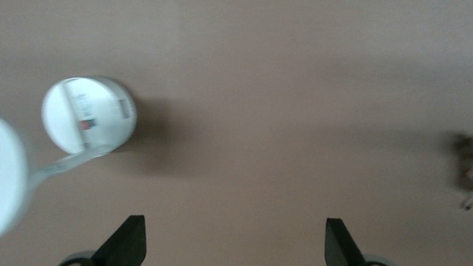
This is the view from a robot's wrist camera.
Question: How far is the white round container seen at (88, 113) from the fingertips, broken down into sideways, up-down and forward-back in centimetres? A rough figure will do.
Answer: 23 to the left, then 5 up, then 27 forward

